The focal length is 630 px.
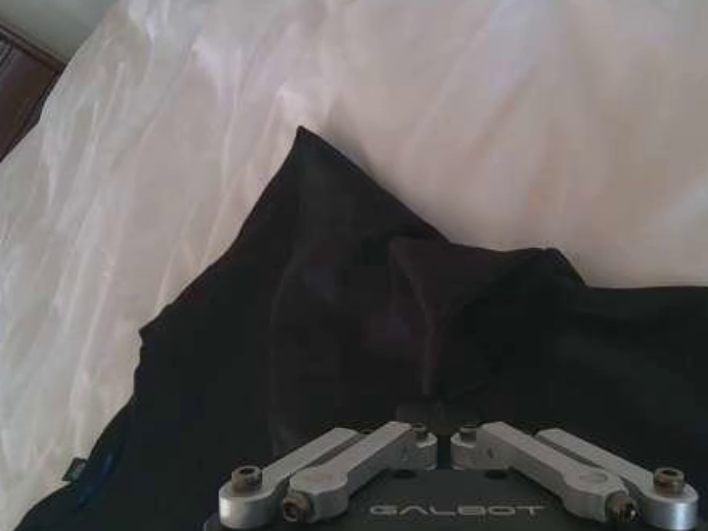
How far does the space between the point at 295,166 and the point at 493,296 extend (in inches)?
8.23

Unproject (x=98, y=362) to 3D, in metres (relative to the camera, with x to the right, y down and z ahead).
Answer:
(-0.201, 0.077, 0.515)

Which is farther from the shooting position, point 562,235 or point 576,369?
point 562,235

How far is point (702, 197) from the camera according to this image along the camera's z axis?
0.691 ft

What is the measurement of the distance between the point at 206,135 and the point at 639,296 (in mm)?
455

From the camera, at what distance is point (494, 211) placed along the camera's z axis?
0.928ft

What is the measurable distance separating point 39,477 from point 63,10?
3.072 metres

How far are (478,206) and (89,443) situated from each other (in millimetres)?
335

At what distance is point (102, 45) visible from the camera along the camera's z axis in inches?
47.41

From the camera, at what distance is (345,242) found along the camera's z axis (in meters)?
0.331

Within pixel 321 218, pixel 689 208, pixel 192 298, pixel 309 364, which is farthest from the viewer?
pixel 192 298

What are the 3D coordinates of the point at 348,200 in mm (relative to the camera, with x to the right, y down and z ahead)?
(-2, -36, 347)

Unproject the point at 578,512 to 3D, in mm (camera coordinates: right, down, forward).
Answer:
(43, 48, 118)

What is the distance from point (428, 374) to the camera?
24.0 cm

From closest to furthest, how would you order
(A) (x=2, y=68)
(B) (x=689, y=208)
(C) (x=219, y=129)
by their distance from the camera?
1. (B) (x=689, y=208)
2. (C) (x=219, y=129)
3. (A) (x=2, y=68)

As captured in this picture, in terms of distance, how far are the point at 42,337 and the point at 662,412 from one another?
59.9 centimetres

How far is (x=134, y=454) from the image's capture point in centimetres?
39.5

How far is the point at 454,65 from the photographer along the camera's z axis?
33.9 centimetres

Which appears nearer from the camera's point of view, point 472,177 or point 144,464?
point 472,177

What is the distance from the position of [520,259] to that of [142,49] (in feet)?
2.709

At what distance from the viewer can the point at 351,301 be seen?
307mm

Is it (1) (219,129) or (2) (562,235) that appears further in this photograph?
(1) (219,129)

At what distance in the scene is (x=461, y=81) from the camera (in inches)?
13.02
